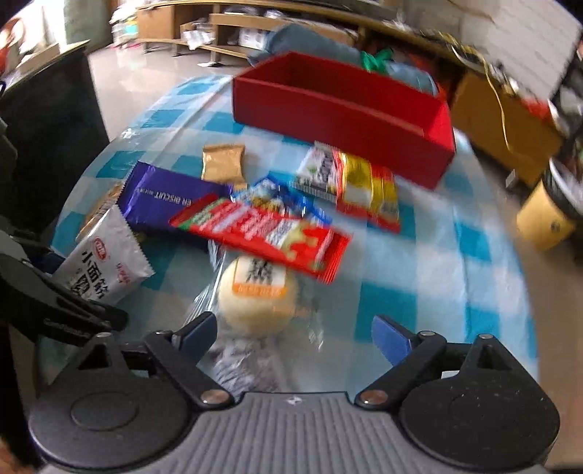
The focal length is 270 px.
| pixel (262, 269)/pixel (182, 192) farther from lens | pixel (182, 192) |
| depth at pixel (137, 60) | 118 cm |
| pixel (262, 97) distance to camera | 28 cm |
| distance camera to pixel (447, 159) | 25 cm |
